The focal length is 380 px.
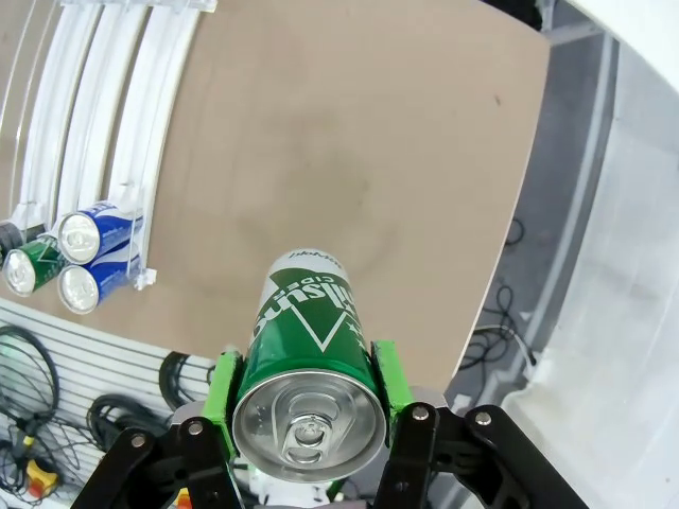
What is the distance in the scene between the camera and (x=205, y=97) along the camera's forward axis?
425 mm

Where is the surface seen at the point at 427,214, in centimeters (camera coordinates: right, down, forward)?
(11.6, -6.6, 50.5)

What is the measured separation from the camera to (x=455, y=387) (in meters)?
1.672

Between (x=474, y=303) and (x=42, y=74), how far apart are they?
0.711 metres

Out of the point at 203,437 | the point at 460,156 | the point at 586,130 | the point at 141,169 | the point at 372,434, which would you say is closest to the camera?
the point at 203,437

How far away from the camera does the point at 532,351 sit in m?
1.688

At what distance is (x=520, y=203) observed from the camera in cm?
150.7

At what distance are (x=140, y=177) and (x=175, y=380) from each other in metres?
0.409

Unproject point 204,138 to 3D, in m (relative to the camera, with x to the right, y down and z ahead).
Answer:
(-0.167, -0.155, 0.438)

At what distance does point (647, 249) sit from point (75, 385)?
6.160ft

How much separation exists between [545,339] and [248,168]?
1.694 meters

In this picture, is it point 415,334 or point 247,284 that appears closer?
point 247,284

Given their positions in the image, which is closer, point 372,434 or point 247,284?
point 372,434

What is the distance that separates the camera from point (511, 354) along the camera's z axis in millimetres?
1675

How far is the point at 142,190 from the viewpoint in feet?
1.424

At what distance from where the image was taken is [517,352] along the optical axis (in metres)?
1.677

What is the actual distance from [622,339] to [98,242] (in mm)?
1651

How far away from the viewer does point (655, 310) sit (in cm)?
109.5

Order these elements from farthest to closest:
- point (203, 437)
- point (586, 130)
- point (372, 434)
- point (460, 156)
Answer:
point (586, 130), point (460, 156), point (372, 434), point (203, 437)

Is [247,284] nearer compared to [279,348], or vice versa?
[279,348]

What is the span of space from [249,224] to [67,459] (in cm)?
77.9

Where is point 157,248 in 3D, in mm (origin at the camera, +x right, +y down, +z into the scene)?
(-237, -20, 464)

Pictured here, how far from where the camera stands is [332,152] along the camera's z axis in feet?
1.530
